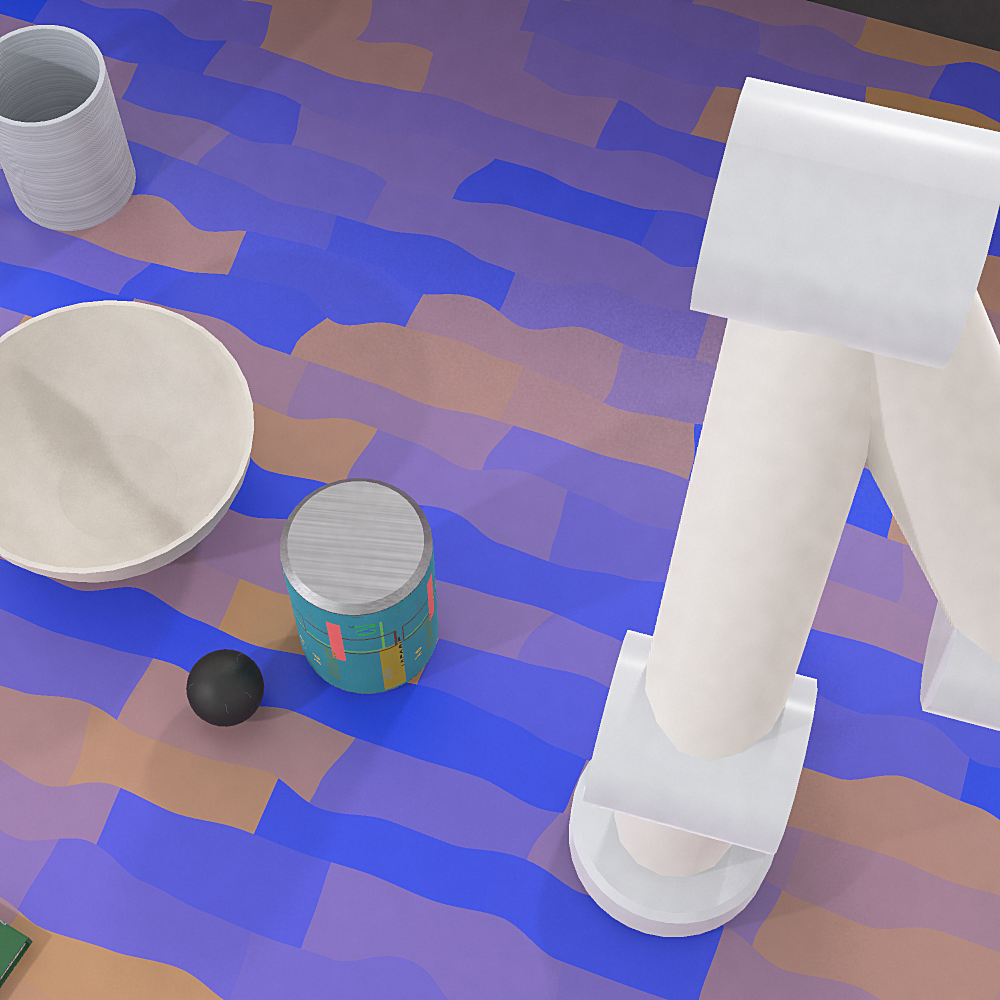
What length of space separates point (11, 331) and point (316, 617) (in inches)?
10.04

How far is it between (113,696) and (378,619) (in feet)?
0.573

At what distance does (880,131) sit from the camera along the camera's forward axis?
20.81 inches

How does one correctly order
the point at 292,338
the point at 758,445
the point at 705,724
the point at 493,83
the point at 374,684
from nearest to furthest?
the point at 758,445
the point at 705,724
the point at 374,684
the point at 292,338
the point at 493,83

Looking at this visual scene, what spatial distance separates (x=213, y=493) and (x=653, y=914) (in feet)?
1.085

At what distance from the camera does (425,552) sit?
82.5 cm

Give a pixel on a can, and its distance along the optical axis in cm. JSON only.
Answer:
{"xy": [362, 584], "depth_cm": 81.6}

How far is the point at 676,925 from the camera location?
2.705 feet

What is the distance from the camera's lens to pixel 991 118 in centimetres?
109.2

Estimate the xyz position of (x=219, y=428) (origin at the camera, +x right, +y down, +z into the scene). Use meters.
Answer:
(-0.156, -0.040, 0.955)

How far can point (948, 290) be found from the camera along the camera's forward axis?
522 millimetres

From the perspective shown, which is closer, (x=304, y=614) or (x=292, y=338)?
(x=304, y=614)

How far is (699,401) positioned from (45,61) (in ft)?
1.433

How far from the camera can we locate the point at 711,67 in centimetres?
111.1

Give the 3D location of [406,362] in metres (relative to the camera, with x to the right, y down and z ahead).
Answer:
(-0.055, -0.080, 1.004)

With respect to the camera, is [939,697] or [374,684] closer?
[939,697]

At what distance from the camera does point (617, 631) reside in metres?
0.925

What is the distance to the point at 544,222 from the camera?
1.052 metres
